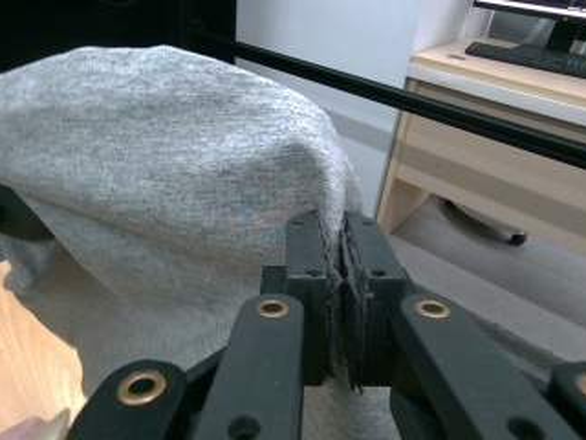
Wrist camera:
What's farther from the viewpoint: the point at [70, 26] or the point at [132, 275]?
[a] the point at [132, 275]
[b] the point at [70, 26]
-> [b] the point at [70, 26]
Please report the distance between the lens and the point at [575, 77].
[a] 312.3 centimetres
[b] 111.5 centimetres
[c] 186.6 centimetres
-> [b] 111.5 centimetres
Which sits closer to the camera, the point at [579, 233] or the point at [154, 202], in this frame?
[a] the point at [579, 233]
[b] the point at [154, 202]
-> [b] the point at [154, 202]
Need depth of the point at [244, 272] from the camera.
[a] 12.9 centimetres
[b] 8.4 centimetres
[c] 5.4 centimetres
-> [a] 12.9 centimetres
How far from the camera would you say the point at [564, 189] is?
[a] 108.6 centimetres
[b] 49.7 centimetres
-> [a] 108.6 centimetres
